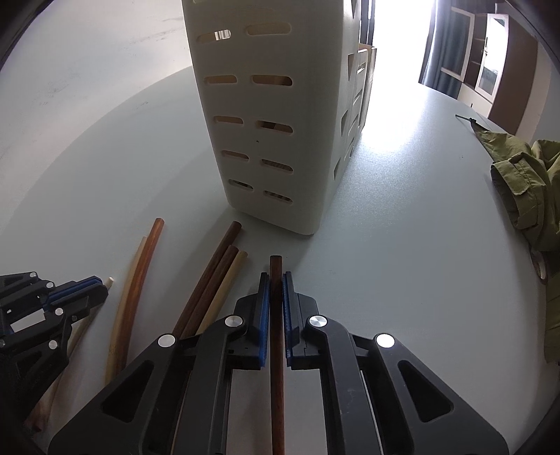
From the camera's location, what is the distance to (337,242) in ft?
0.491

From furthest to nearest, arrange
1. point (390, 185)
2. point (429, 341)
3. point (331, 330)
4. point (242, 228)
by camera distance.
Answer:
point (390, 185) → point (242, 228) → point (429, 341) → point (331, 330)

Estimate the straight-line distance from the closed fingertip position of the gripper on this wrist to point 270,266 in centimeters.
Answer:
1.6

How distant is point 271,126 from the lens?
0.095 meters

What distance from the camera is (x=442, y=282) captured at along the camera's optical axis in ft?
0.410

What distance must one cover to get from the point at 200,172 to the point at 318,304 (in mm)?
166

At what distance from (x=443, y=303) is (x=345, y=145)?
13.7cm

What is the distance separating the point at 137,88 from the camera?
558 mm

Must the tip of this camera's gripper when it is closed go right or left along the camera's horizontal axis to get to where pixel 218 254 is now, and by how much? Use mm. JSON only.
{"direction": "left", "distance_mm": 43}

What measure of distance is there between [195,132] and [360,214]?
0.771 feet

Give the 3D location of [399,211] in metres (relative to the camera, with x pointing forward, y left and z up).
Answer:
(0.166, -0.103, 0.017)

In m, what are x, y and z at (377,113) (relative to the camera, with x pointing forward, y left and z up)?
(0.288, -0.160, 0.191)

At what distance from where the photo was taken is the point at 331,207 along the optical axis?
169mm

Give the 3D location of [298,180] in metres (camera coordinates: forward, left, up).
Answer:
(0.112, -0.010, 0.027)

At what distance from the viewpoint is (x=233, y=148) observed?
0.115 meters

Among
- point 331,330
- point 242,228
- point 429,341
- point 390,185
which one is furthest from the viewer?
point 390,185

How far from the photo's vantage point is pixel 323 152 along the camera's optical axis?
0.096 m

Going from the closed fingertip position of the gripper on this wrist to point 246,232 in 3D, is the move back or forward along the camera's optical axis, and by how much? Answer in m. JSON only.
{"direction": "forward", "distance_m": 0.028}

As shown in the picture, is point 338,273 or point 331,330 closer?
point 331,330

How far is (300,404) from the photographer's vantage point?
0.291 feet

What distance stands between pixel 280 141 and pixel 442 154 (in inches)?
10.65

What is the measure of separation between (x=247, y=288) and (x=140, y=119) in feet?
1.378

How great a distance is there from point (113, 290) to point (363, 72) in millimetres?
251

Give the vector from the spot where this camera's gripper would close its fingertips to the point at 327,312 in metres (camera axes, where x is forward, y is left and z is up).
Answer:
(-0.008, -0.028, -0.013)

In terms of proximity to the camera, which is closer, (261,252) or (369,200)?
(261,252)

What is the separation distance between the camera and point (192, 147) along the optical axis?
0.767ft

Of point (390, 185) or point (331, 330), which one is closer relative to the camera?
point (331, 330)
